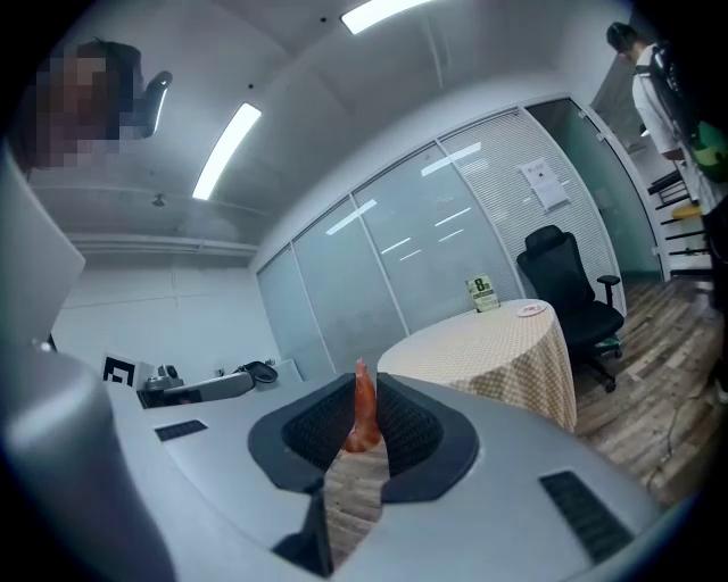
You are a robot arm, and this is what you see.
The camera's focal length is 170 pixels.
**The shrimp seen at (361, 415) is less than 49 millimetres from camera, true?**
No.

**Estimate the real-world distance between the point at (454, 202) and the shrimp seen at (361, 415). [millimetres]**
Estimated: 1717 millimetres.

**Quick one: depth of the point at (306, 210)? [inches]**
Looks like 82.5 inches.

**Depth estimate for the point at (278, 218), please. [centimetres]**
About 236.1 centimetres.

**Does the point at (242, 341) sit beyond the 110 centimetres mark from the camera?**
Yes.

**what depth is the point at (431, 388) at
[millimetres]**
81 millimetres.

